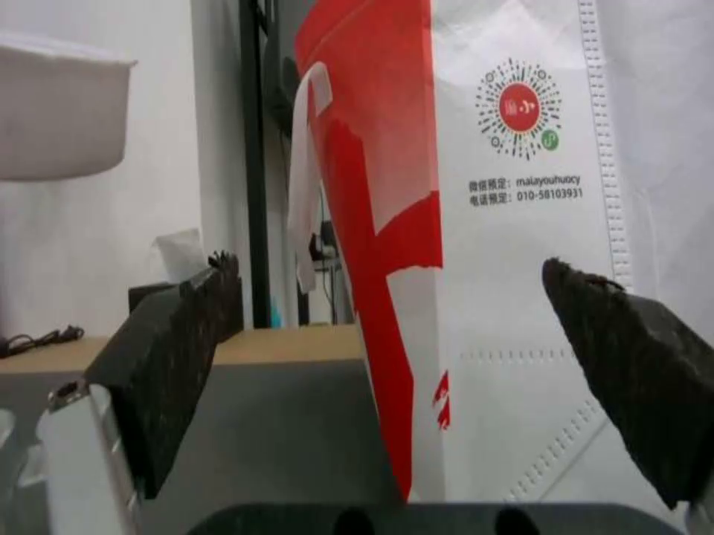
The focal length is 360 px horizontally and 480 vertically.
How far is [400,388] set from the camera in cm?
22.0

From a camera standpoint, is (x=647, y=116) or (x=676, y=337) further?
(x=647, y=116)

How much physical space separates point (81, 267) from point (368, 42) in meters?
0.971

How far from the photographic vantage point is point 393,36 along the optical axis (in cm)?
22.2

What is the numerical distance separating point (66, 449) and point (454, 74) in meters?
0.207

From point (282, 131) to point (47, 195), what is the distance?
23.52 inches

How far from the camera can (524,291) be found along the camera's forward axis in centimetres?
19.1

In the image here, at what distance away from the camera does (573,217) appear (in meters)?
0.191

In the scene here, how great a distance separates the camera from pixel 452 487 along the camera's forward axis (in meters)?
0.194

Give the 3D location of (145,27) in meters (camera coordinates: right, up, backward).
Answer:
(-0.514, 0.432, -0.866)

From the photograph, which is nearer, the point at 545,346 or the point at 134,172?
the point at 545,346

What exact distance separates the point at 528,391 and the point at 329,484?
6.81 inches

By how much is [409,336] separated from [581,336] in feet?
0.377

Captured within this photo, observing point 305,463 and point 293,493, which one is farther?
point 305,463

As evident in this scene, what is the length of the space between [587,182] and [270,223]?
95.7 cm

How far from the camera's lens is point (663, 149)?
0.625 ft

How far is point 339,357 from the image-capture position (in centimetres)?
59.8

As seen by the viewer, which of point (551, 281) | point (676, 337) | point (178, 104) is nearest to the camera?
point (676, 337)

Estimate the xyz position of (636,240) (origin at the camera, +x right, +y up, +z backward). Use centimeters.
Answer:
(14.5, 1.0, -18.7)

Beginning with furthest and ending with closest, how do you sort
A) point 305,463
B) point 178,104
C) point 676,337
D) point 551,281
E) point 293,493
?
point 178,104
point 305,463
point 293,493
point 551,281
point 676,337

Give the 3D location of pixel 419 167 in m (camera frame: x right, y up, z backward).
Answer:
(0.035, 0.042, -0.207)

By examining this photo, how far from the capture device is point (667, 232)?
18.6 centimetres

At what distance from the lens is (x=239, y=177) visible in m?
1.077
